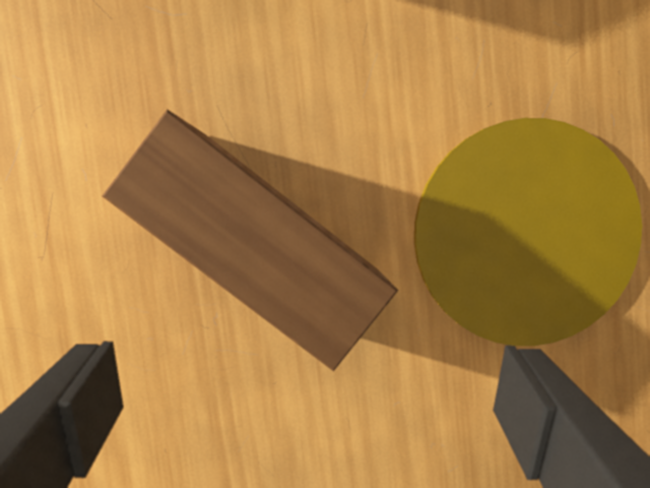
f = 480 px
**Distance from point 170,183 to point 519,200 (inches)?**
5.3

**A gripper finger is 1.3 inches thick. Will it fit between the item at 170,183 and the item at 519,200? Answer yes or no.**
No

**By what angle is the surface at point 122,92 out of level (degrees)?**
0

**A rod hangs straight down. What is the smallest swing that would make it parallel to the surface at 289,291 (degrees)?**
90

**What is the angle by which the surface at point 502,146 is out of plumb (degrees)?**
90

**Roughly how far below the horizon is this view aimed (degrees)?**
85

